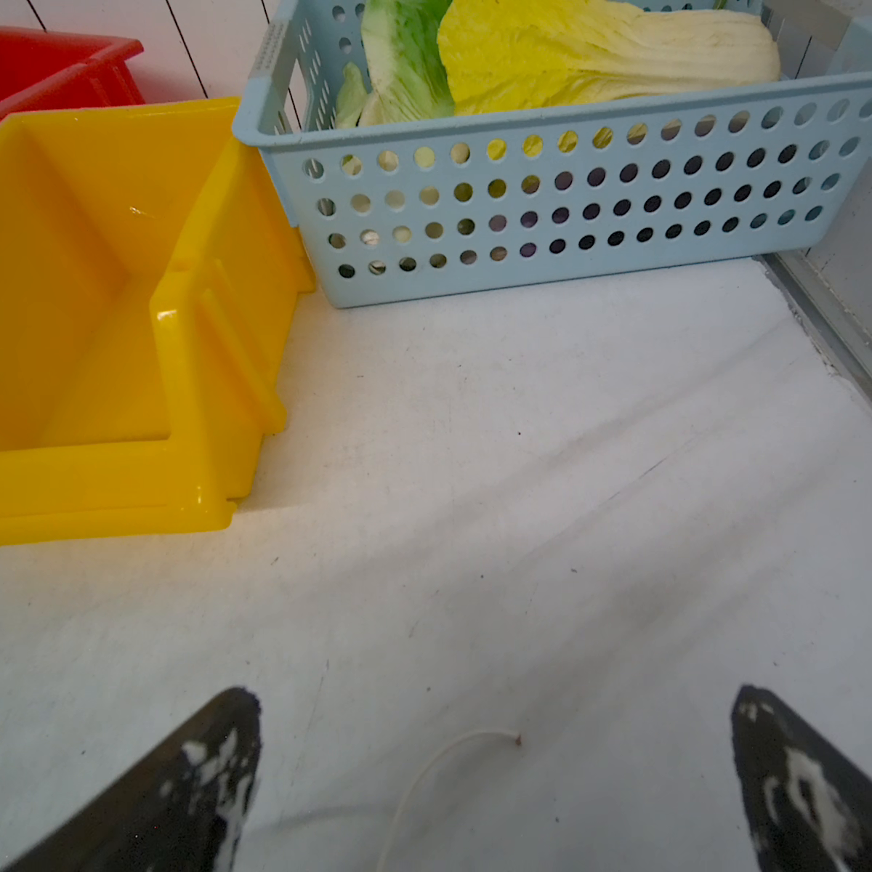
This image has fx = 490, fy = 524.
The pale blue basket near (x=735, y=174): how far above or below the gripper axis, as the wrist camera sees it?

3.5in up

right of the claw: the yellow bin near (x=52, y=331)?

No

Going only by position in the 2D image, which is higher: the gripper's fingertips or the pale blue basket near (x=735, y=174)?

The pale blue basket near (x=735, y=174)

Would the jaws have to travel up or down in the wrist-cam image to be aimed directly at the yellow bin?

Up

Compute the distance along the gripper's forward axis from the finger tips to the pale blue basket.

7.4in

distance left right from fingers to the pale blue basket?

4.3in right

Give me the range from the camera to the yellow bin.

8.8in

